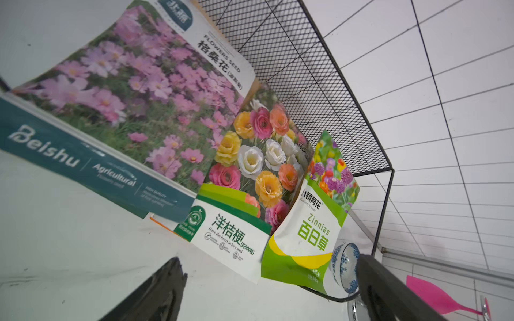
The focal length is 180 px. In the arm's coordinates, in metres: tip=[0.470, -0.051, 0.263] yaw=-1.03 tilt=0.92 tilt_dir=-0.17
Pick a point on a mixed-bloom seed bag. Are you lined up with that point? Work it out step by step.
Mixed-bloom seed bag: at (250, 155)
Going straight down, the gripper lands at: (202, 236)
Error right in the image ≈ 0.047 m
Error up in the image ≈ 0.071 m
Image right, in the arm's axes = (cos(yaw), sin(yaw)) = (cos(-1.03), sin(-1.03)) = (0.515, -0.857)
Image up, in the arm's axes = (-sin(yaw), cos(yaw)) = (0.857, 0.515)
Move = error right × image right + error up × image up = 0.047 × (0.515, -0.857) + 0.071 × (0.857, 0.515) = (0.085, -0.004) m
Goal = tip + move = (0.470, -0.051) + (0.085, -0.004) = (0.555, -0.055) m
Length of the move = √(0.085² + (-0.004)²) = 0.085 m
Lined up (within 0.02 m)? 0.085 ≥ 0.02, so no
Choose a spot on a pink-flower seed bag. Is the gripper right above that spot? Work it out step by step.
Pink-flower seed bag: at (133, 91)
Going straight down, the gripper lands at: (202, 236)
Error right in the image ≈ -0.060 m
Error up in the image ≈ 0.102 m
Image right, in the arm's axes = (cos(yaw), sin(yaw)) = (cos(-1.03), sin(-1.03)) = (0.515, -0.857)
Image up, in the arm's axes = (-sin(yaw), cos(yaw)) = (0.857, 0.515)
Move = error right × image right + error up × image up = -0.060 × (0.515, -0.857) + 0.102 × (0.857, 0.515) = (0.057, 0.104) m
Goal = tip + move = (0.470, -0.051) + (0.057, 0.104) = (0.527, 0.053) m
Length of the move = √(0.057² + 0.104²) = 0.119 m
Lined up (within 0.02 m)? 0.119 ≥ 0.02, so no
